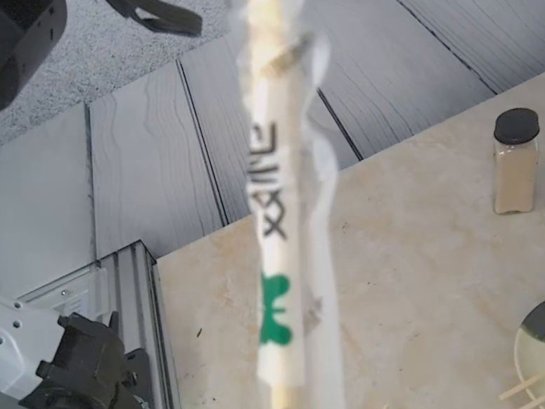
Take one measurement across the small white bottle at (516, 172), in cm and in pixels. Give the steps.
True span ≈ 10.7 cm
Opposite edges: (516, 108), (516, 211)
Apparent span = 211 − 108 = 103 px
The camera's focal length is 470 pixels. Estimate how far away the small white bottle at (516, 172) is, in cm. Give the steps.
Depth = focal length × true span / apparent span = 470 × 10.7 / 103 = 48.8 cm
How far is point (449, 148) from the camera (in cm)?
64.8
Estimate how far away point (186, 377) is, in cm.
54.2
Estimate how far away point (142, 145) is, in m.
0.637
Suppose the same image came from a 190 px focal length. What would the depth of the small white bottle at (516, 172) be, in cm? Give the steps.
Depth = focal length × true span / apparent span = 190 × 10.7 / 103 = 19.7 cm
